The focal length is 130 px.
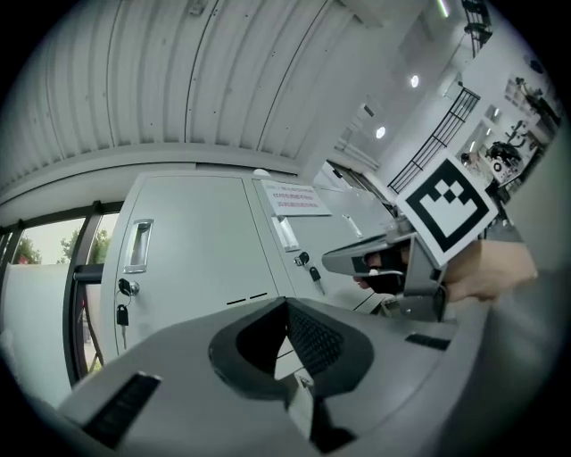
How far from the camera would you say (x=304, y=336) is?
73 millimetres

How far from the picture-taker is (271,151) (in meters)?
1.413

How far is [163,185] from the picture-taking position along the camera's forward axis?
252mm

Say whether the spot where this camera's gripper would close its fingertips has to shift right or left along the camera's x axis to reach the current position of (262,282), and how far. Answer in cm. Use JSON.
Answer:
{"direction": "left", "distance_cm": 4.6}

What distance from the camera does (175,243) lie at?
0.653 ft

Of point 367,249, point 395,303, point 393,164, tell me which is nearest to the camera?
point 367,249

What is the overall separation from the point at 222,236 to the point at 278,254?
0.384 feet

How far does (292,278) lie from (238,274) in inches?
4.01

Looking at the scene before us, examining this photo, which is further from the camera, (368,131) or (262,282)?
(368,131)

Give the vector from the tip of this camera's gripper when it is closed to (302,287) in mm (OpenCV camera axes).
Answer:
(28, 60, 140)

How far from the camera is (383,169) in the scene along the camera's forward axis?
16.197ft

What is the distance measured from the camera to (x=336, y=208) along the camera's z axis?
1.636 feet

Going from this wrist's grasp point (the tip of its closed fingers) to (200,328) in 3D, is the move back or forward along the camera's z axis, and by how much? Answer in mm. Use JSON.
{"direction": "back", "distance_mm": 58}

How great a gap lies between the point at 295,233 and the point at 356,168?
19.612ft

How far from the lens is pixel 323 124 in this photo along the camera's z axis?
113.5cm

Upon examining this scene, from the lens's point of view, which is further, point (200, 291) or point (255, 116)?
point (255, 116)

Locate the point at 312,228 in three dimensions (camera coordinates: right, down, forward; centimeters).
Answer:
(7.9, -0.5, 36.8)

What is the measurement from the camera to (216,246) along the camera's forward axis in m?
0.229

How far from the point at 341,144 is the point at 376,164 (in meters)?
2.471

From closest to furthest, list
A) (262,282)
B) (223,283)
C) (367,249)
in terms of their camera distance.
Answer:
(367,249)
(223,283)
(262,282)

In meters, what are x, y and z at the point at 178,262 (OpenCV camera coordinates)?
(-0.174, 0.054, 0.185)

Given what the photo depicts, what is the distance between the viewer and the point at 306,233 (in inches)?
13.59

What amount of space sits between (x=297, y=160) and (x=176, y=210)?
5.253 ft

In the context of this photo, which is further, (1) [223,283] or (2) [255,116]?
(2) [255,116]

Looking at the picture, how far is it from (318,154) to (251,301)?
155.4 centimetres

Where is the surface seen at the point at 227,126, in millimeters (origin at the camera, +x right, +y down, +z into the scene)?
(-532, -981, 1030)

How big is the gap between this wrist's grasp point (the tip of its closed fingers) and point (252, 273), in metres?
0.138
